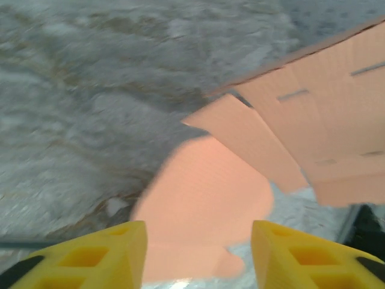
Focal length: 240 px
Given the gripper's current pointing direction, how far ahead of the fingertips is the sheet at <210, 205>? About 11.4 centimetres.
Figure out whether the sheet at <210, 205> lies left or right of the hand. Right, that's it.
